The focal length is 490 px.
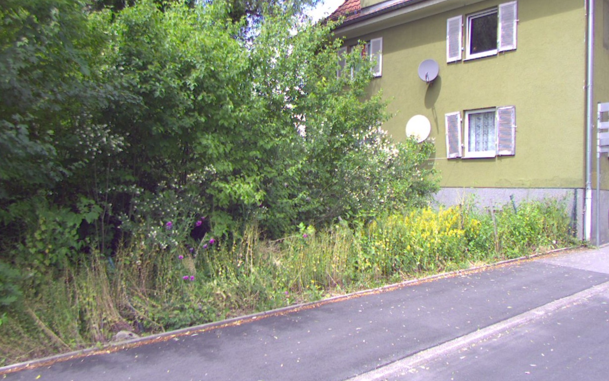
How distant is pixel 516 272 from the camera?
841 cm

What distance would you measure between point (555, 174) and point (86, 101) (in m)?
11.5

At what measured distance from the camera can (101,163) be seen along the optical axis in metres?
6.03

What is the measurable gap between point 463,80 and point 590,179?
4.28 metres

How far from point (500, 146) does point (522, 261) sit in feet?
16.6

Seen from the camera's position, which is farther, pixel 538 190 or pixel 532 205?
pixel 538 190

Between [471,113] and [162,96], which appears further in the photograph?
[471,113]

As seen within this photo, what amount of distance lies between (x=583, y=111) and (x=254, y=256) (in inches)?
382

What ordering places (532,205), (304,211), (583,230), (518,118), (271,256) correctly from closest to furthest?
1. (271,256)
2. (304,211)
3. (532,205)
4. (583,230)
5. (518,118)

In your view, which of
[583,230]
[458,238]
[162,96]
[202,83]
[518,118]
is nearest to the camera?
[162,96]

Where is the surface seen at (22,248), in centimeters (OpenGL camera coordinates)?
(-281, -55, -470)

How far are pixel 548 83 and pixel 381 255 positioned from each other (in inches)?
326

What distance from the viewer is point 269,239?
291 inches

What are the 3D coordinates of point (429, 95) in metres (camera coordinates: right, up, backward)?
(3.82, 2.83, -15.37)

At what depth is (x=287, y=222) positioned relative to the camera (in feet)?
24.1

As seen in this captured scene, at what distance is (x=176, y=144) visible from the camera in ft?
21.1

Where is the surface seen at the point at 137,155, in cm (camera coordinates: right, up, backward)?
(-241, 48, -687)

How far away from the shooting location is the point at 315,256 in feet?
21.9

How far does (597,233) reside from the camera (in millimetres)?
12923

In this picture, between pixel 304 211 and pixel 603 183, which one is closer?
pixel 304 211

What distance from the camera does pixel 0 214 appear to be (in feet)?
15.5

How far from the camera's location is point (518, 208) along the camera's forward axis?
1109cm

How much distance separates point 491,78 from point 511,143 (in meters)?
1.85
